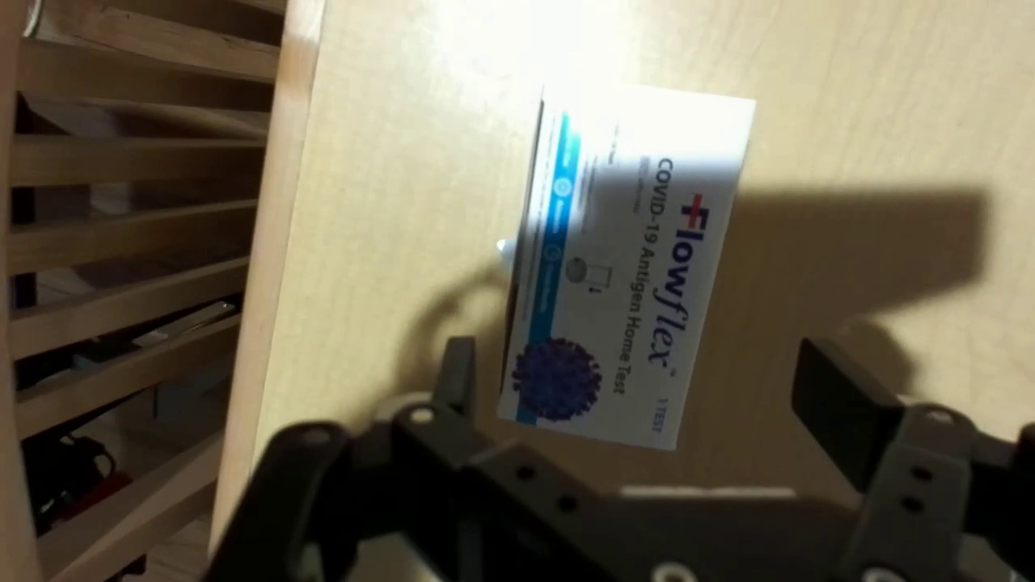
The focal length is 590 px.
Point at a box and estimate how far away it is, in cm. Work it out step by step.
Pixel: (594, 314)
Endpoints: (590, 436), (651, 88)
Span in the image = √((651 − 590)² + (436 − 88)²) = 353 px
Physical span ≈ 11.4 cm
Distance = focal length × physical span ÷ span in the image = 590 × 11.4 ÷ 353 = 19.1 cm
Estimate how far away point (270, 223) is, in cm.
30.8
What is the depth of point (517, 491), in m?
0.087
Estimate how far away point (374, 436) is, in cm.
11.7
